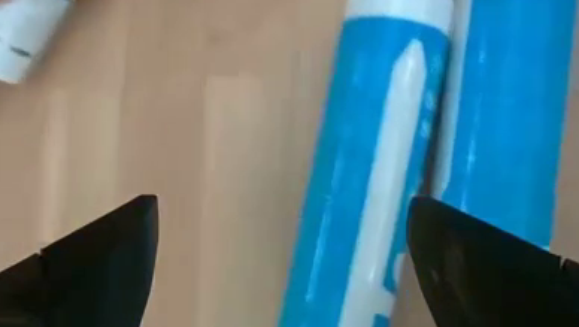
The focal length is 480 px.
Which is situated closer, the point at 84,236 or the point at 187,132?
the point at 84,236

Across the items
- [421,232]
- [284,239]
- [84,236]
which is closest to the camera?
[84,236]

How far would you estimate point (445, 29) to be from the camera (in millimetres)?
204

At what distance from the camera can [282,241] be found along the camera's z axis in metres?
0.25

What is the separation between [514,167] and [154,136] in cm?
17.1

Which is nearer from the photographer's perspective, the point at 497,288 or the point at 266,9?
the point at 497,288

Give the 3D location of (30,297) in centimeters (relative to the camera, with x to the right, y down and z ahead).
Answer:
(-3.2, 1.7, 5.8)

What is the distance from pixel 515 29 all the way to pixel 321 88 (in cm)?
9.0

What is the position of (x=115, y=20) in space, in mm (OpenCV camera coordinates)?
(-98, -81, 260)

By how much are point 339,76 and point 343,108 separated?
0.01 meters

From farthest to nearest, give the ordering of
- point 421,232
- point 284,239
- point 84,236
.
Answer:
point 284,239 → point 421,232 → point 84,236

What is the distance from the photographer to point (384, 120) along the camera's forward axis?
194 mm

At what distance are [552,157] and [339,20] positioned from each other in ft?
0.38

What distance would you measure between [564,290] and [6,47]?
0.25 meters

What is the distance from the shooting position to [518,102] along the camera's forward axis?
0.20 metres

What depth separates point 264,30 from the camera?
251mm

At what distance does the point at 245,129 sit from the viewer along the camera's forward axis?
25.0cm

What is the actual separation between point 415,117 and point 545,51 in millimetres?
56

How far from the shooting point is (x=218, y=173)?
0.25m

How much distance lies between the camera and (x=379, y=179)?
0.634 ft

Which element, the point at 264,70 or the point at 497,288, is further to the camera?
the point at 264,70

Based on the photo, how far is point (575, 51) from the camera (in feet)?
0.77

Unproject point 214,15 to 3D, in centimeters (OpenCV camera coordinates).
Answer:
(-4.1, -8.0, 25.4)
